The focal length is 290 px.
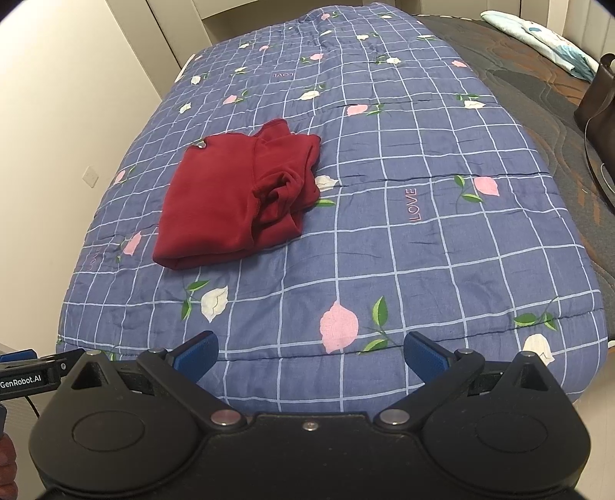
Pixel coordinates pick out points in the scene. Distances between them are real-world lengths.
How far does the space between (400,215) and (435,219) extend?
0.152 ft

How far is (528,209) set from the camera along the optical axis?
0.317 m

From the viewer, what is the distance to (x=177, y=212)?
0.378m

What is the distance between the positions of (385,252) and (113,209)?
0.564 metres

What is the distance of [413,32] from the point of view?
64.7 centimetres

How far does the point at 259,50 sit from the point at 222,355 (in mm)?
1019

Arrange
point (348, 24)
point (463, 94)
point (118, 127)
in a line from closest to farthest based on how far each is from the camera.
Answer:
point (463, 94) < point (348, 24) < point (118, 127)

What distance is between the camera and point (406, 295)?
30.1 cm

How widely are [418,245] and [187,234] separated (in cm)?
29.5

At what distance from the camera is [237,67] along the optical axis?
0.764m

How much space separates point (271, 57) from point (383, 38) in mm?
364

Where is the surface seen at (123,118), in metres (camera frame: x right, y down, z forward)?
(-1.153, -0.908, 1.322)

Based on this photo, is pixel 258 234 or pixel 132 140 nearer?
pixel 258 234

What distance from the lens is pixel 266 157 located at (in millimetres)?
429

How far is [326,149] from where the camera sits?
444 mm

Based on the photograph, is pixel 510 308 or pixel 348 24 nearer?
pixel 510 308

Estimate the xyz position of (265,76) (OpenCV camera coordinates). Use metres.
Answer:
(-0.127, -0.525, 0.669)

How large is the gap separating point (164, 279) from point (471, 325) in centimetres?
41.2

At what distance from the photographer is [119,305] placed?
0.396 metres

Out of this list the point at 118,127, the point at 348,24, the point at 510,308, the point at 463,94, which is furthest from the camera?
the point at 118,127

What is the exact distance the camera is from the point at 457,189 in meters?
0.355

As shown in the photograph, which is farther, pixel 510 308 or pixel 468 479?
pixel 510 308

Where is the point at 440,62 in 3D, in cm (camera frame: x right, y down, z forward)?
(32.3, -50.6, 53.1)
